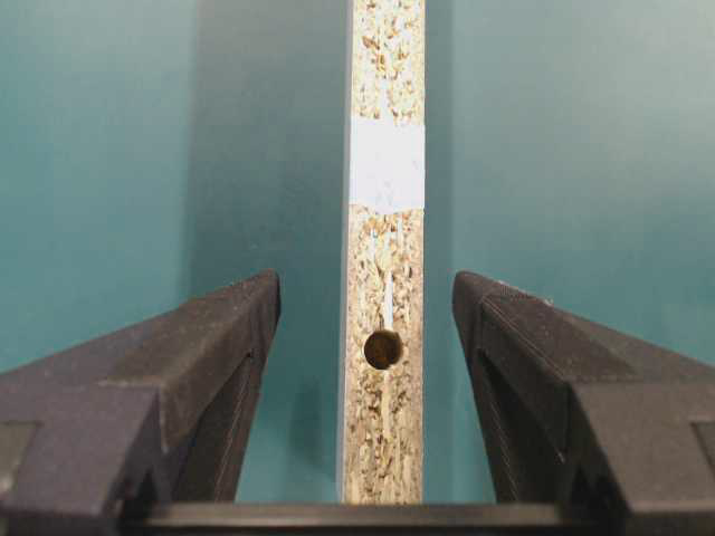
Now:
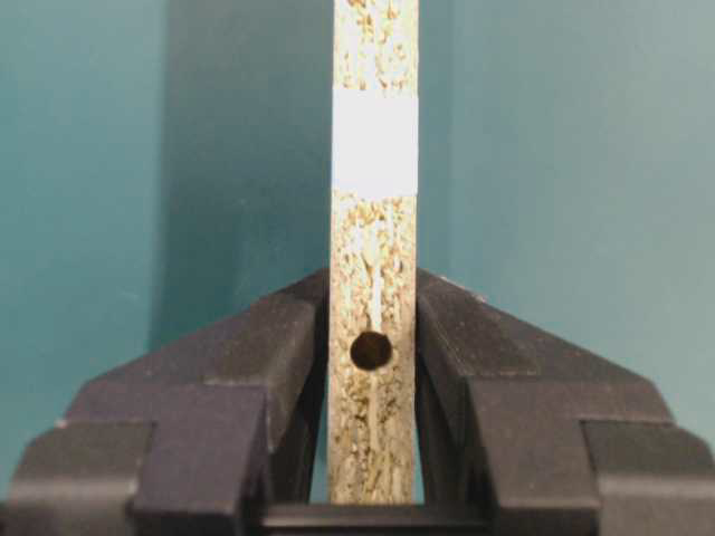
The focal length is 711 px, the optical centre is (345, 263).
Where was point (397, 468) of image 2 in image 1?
[407, 455]
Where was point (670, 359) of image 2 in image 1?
hidden
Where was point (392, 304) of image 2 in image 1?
[403, 305]
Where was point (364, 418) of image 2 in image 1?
[377, 408]
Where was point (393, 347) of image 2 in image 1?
[404, 344]
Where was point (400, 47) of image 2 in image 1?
[409, 83]
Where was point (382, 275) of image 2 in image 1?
[393, 279]
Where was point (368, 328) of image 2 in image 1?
[380, 327]
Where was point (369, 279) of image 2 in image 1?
[381, 283]
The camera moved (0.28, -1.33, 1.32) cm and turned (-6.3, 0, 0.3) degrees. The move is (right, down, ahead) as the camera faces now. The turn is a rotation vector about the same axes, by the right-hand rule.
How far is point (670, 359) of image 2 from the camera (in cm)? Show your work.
Match in image 1: hidden, so can't triangulate
Depth: about 16.1 cm
